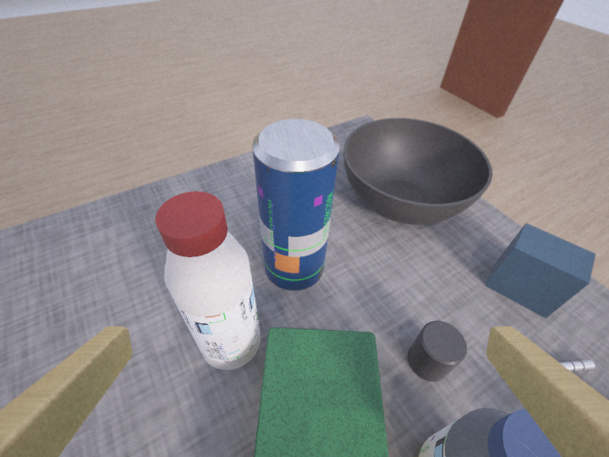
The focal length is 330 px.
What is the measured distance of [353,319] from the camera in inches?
10.48

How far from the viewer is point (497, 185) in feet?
5.588

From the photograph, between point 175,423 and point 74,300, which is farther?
point 74,300

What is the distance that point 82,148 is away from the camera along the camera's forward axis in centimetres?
180.5

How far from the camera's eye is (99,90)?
7.389ft

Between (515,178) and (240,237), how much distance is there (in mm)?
1875

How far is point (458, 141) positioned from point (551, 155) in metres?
2.027

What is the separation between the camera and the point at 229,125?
2005 mm

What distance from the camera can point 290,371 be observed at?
200 millimetres

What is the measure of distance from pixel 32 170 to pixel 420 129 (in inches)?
78.62

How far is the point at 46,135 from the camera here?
1874 millimetres

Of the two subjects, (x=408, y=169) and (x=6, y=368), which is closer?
(x=6, y=368)

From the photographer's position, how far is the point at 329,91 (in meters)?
2.341

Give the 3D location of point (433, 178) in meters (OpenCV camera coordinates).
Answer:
(0.145, -0.057, 0.371)

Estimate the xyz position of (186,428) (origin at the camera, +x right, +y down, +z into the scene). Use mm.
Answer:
(-76, 128, 212)

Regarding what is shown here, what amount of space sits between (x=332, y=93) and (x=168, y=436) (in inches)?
94.25

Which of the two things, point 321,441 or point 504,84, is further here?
point 504,84
